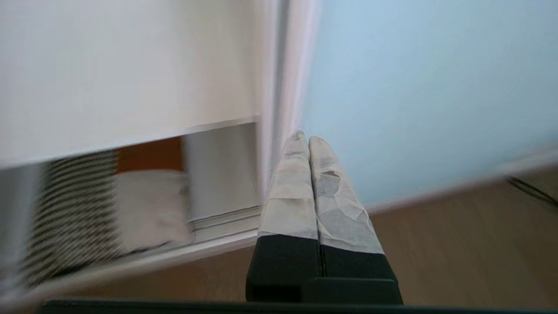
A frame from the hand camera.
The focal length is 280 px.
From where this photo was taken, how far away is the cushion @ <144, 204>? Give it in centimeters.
Around 76 centimeters.
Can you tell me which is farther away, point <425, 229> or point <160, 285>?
Point <425, 229>.
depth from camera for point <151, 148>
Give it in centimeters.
Around 86 centimeters.
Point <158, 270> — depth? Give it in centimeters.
Around 87 centimeters.
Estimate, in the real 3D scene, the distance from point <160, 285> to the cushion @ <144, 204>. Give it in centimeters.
Around 28 centimeters.
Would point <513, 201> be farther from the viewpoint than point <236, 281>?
Yes.
